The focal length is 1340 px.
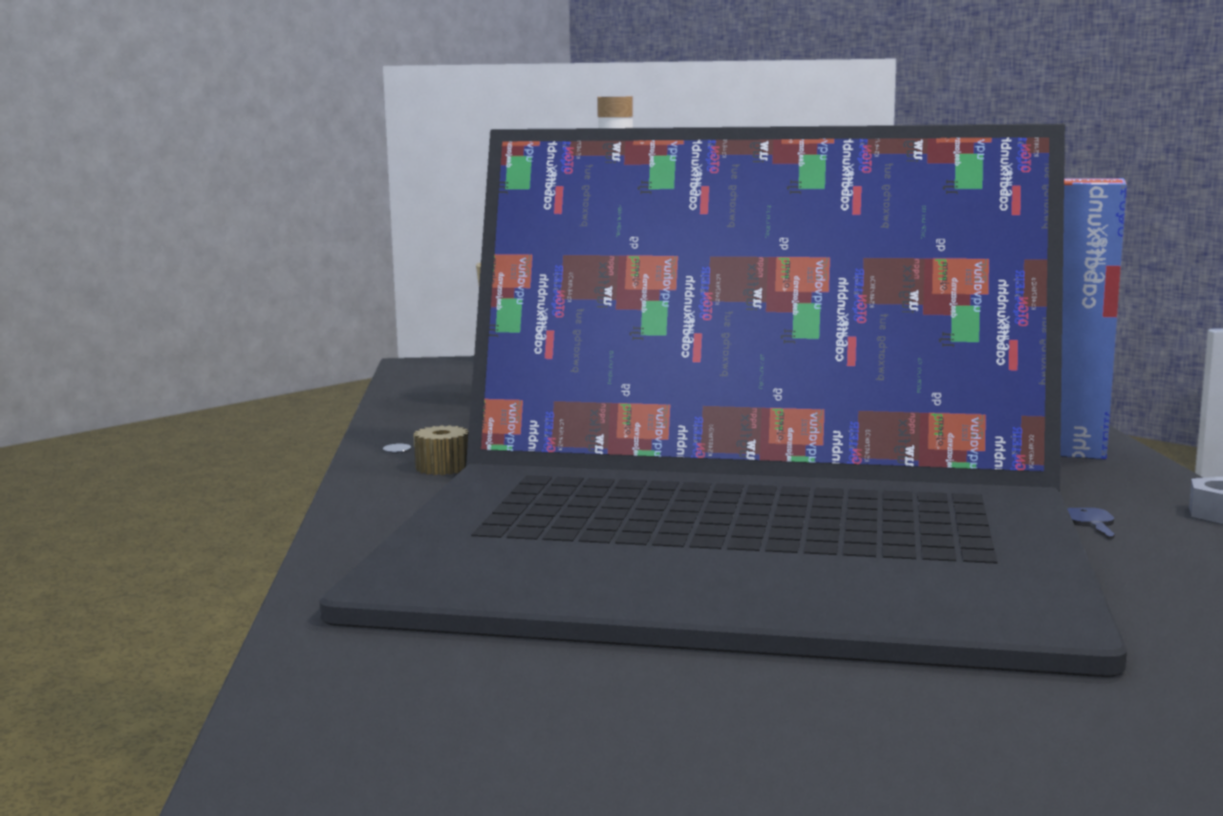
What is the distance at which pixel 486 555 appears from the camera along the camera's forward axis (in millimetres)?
663

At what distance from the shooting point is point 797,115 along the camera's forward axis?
4.883 feet

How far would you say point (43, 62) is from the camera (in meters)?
4.042

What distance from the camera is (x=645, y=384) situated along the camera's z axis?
0.813 metres

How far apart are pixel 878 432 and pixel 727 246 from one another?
0.146 metres

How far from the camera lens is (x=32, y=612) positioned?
109.90 inches

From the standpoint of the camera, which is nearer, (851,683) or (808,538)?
(851,683)

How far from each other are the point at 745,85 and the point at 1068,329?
0.714 meters

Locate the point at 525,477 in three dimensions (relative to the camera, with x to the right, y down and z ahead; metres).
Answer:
(-0.051, 0.041, 0.793)

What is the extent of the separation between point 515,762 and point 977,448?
15.48 inches

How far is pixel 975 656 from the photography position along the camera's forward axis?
0.551 meters

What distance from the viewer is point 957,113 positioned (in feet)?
14.085

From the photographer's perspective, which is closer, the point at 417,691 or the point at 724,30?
the point at 417,691

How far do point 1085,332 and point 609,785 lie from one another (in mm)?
517

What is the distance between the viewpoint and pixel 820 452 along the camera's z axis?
788 mm

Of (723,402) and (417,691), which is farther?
(723,402)

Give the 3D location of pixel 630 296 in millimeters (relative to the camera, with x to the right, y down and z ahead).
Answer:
(11, -69, 823)
